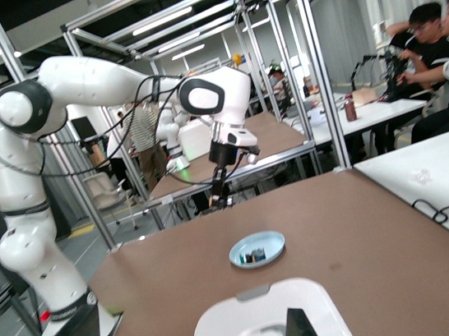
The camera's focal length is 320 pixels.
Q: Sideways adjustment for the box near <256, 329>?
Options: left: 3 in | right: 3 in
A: right: 3 in
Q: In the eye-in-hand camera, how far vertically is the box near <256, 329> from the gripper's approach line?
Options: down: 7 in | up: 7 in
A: down: 7 in
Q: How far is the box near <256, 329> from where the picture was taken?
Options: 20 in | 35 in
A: 20 in
